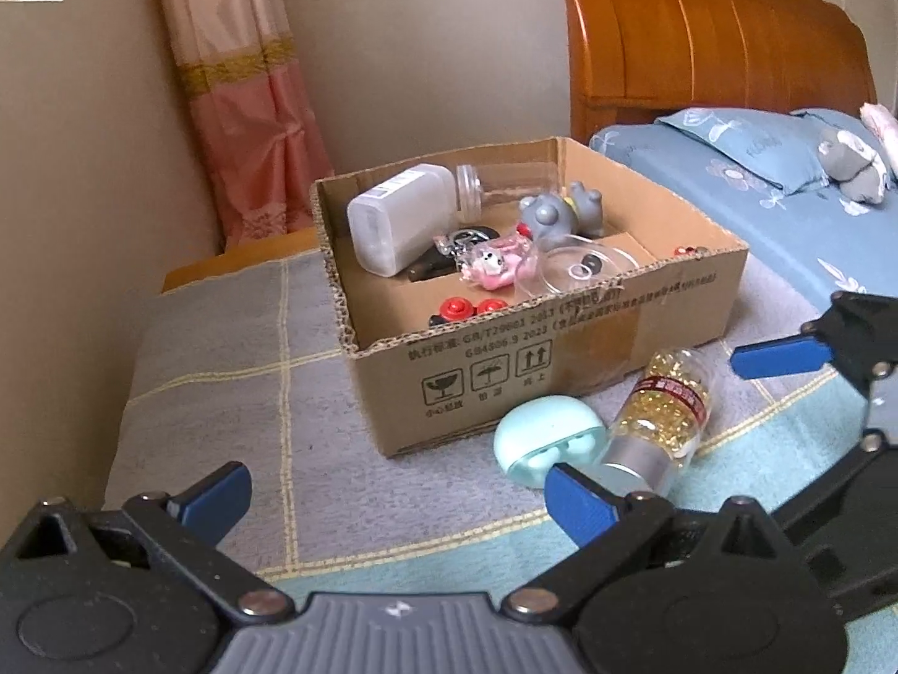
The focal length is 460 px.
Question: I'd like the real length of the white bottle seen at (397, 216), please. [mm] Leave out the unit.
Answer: 90

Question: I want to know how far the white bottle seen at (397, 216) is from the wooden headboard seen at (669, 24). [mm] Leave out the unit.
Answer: 1185

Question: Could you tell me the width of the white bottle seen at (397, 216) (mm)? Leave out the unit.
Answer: 61

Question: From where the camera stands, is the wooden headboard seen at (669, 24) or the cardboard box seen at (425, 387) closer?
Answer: cardboard box

